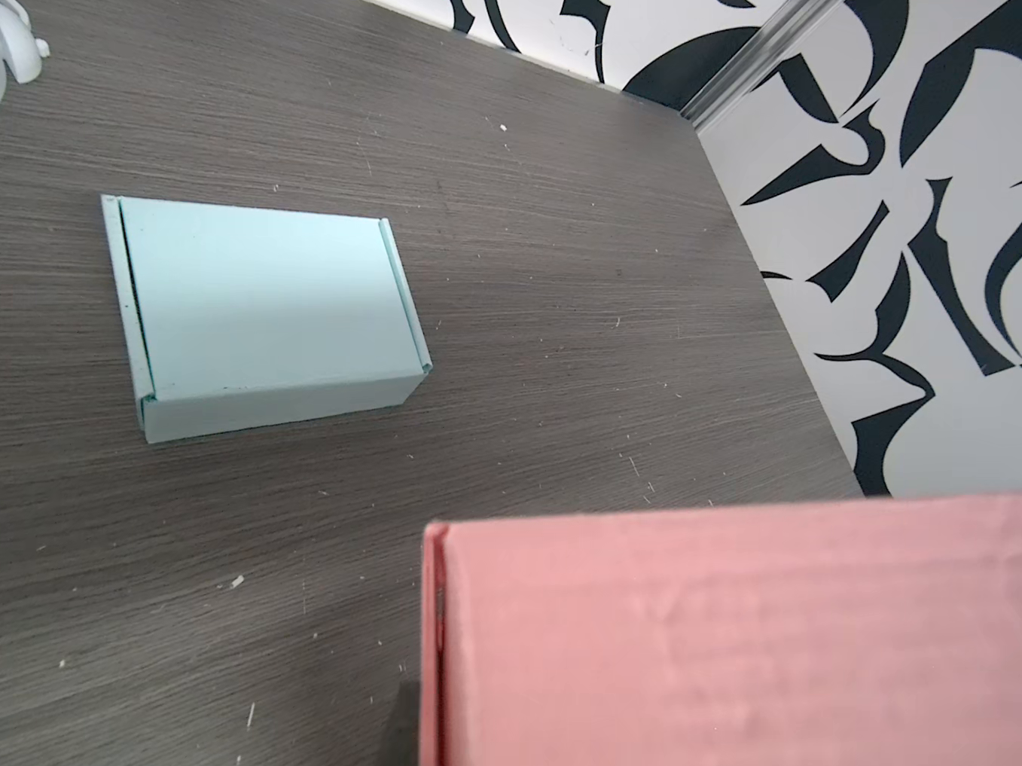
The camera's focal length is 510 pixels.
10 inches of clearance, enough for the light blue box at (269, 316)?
Yes
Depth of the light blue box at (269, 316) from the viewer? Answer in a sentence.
Its depth is about 10.3 inches.
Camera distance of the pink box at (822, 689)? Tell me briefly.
Estimated at 2.4 inches.
